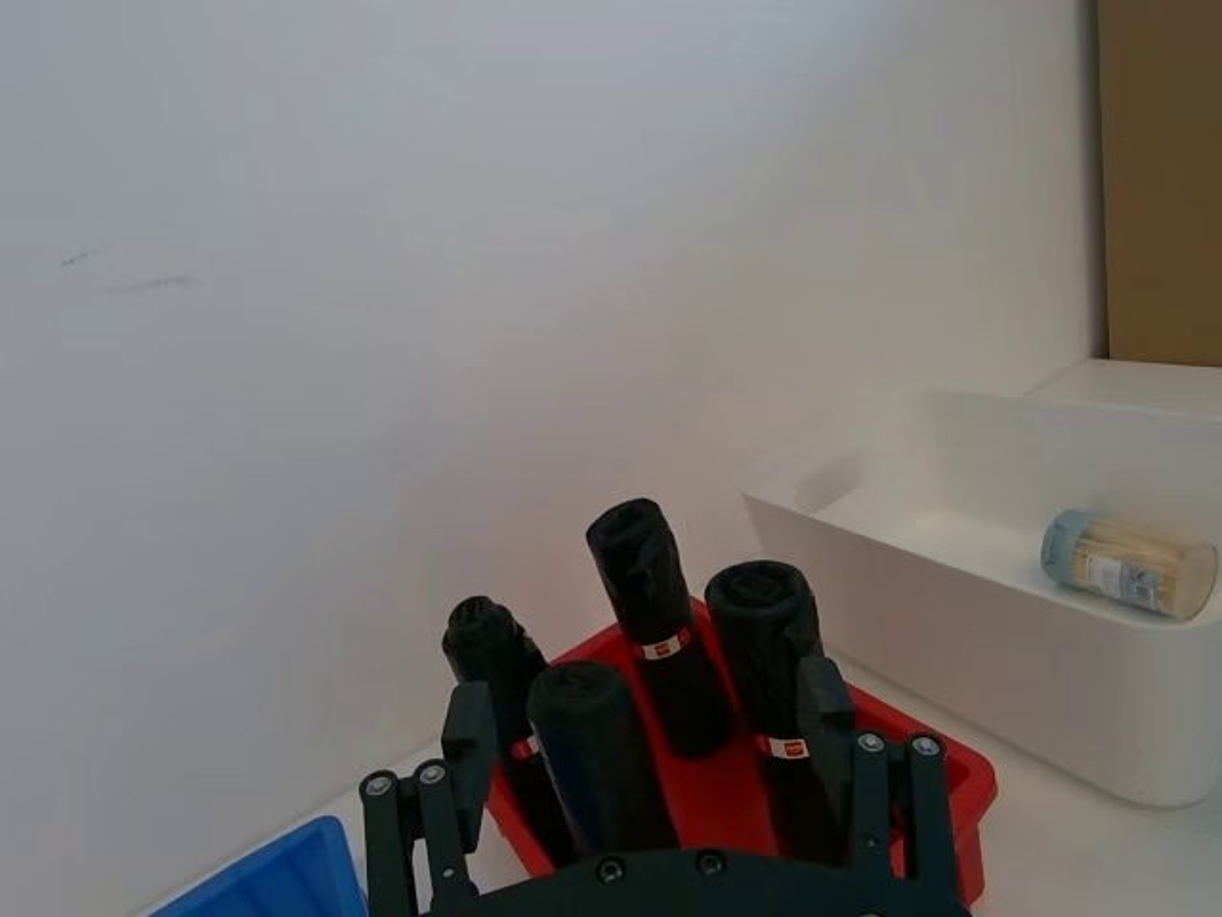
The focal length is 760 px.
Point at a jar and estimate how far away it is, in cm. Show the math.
Pixel: (1131, 566)
Edges: (1117, 602), (1138, 528)
Size in pixels = √((1138 - 1117)² + (602 - 528)²) = 77 px
Physical size ≈ 4.7 cm
Distance = focal length × physical size / size in pixels = 760 × 4.7 / 77 = 46.4 cm
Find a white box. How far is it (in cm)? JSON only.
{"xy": [915, 606], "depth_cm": 40.5}
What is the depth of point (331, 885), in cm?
39.3
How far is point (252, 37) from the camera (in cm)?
41.4
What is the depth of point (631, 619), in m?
0.407
